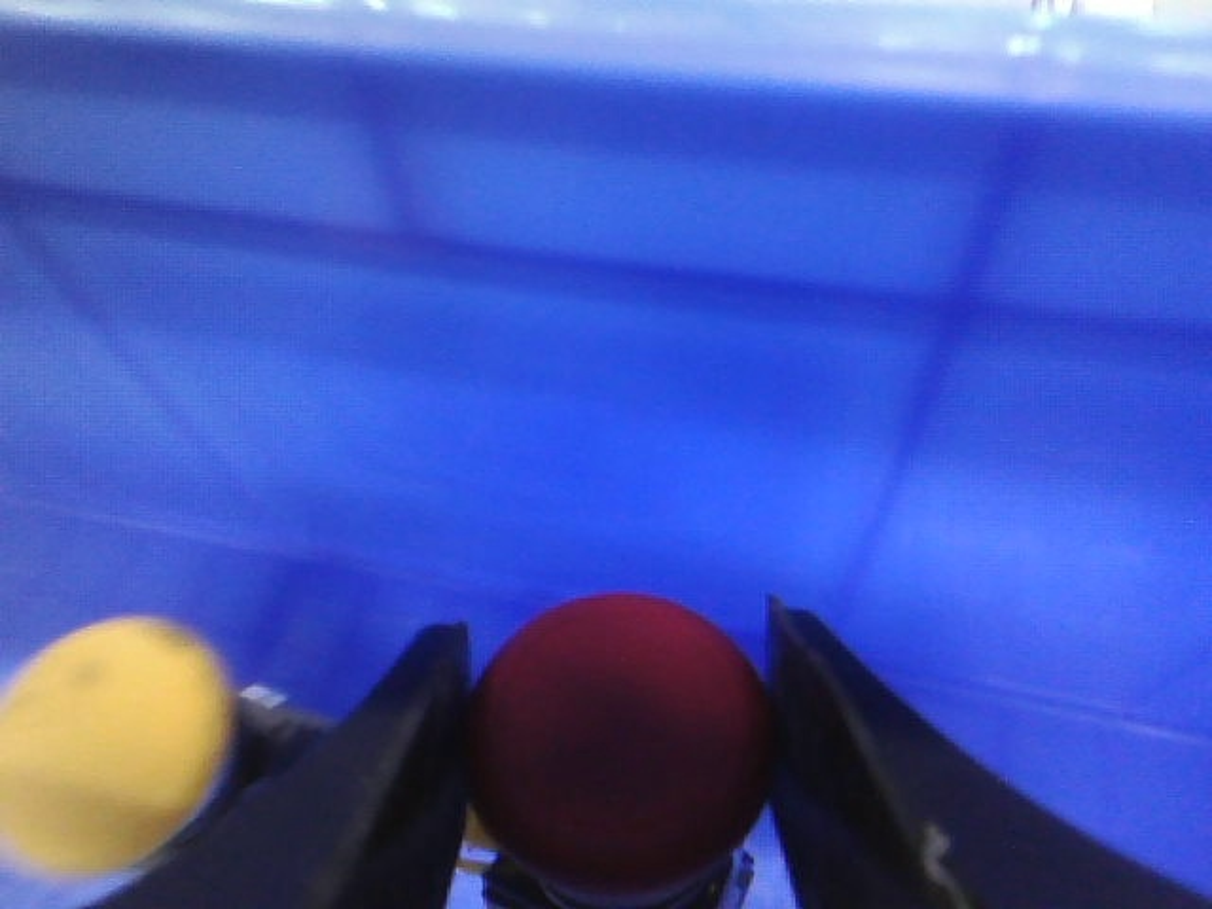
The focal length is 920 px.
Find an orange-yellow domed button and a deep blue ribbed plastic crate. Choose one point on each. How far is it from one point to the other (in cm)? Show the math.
Orange-yellow domed button: at (120, 714), depth ≈ 13.8 cm
Deep blue ribbed plastic crate: at (430, 311), depth ≈ 12.5 cm
Gap in the image plane ≈ 7.5 cm
Depth gap = 13.8 − 12.5 = 1.3 cm
Distance = √(gap in the image plane² + depth gap²) = √(7.5² + 1.3²) = 7.6 cm
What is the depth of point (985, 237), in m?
0.092
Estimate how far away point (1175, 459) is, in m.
0.113
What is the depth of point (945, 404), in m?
0.115
